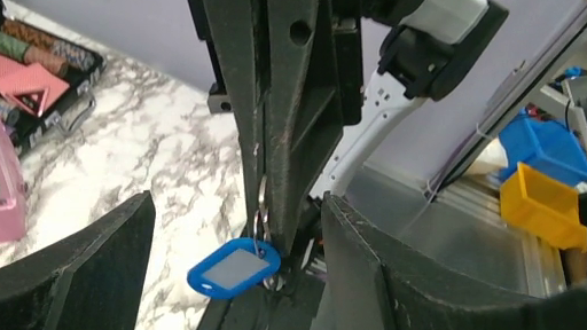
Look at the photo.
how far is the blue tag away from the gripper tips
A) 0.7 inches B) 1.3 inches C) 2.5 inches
B
